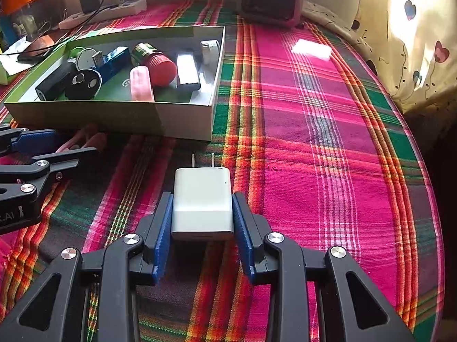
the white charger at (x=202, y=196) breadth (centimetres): 3.1
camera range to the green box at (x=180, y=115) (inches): 5.7
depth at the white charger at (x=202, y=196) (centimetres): 11.2
